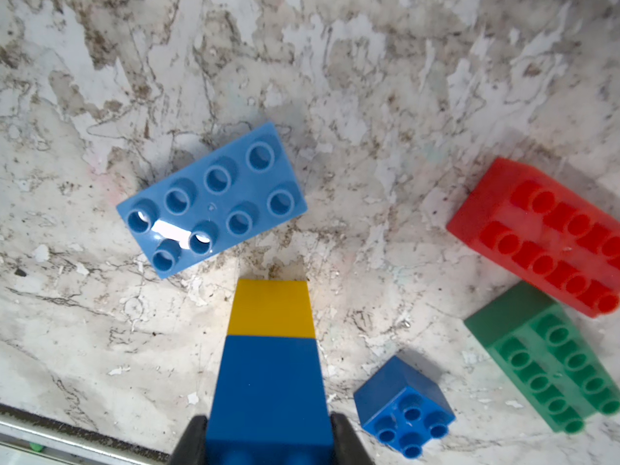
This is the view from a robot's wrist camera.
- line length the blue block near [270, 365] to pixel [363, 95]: 9cm
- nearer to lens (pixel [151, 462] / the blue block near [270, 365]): The blue block near [270, 365]
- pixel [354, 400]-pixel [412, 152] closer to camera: Pixel [412, 152]
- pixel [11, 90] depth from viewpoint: 11cm
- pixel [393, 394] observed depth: 16cm
